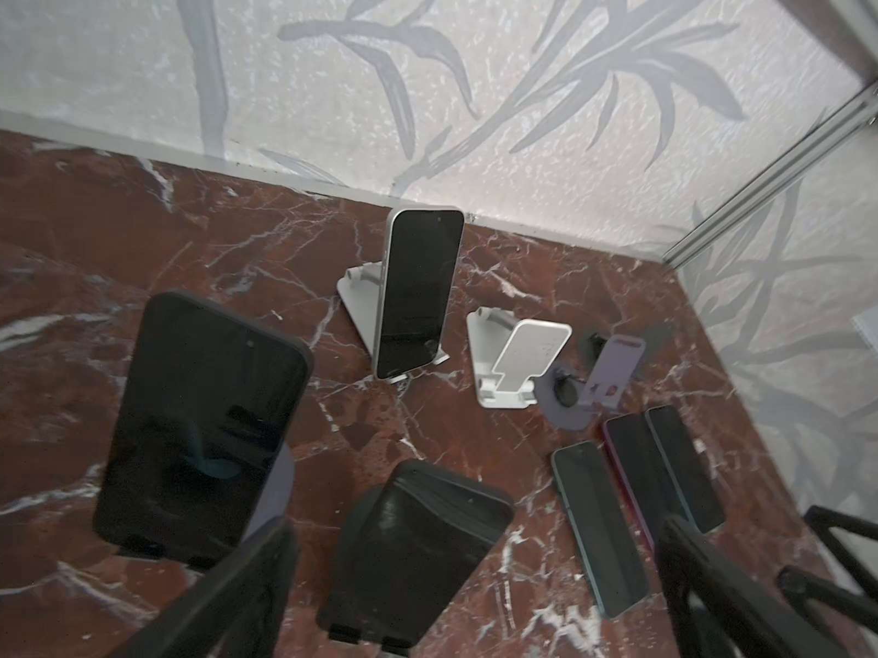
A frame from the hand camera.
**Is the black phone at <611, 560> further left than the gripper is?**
No

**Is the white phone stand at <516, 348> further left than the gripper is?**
No

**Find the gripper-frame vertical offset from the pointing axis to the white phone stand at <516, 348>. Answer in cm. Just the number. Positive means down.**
9.0

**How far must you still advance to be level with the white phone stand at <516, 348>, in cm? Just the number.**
25.0

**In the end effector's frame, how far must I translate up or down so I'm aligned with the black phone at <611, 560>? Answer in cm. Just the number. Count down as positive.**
27.4

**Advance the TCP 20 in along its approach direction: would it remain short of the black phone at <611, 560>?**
No

